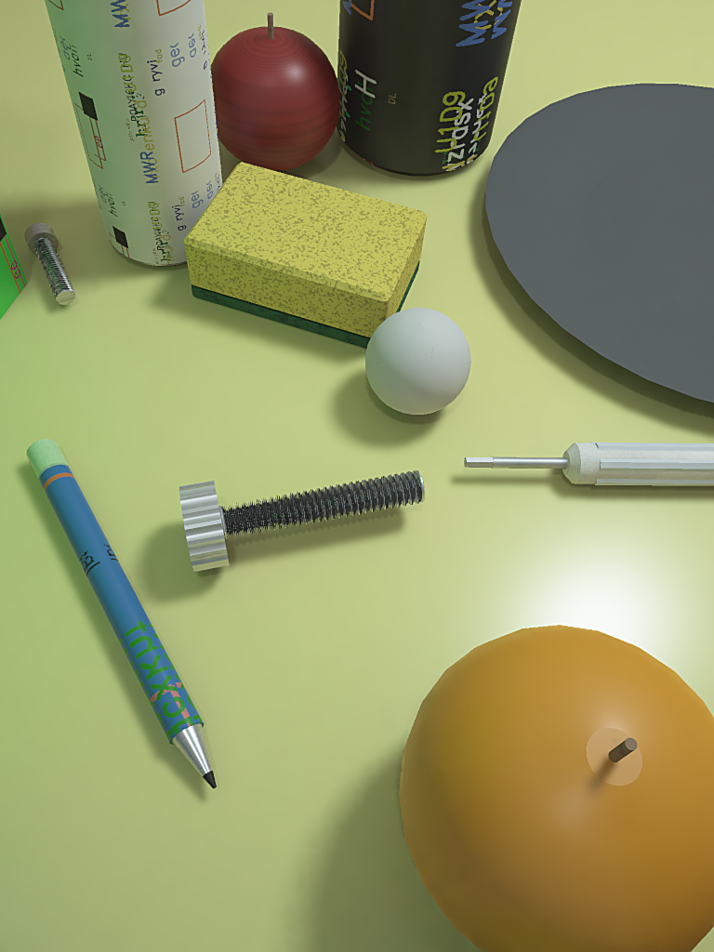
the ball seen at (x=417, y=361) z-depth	27.6 cm
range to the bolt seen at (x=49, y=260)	32.8 cm
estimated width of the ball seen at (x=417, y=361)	3.8 cm
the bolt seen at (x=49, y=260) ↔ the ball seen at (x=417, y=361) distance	16.6 cm
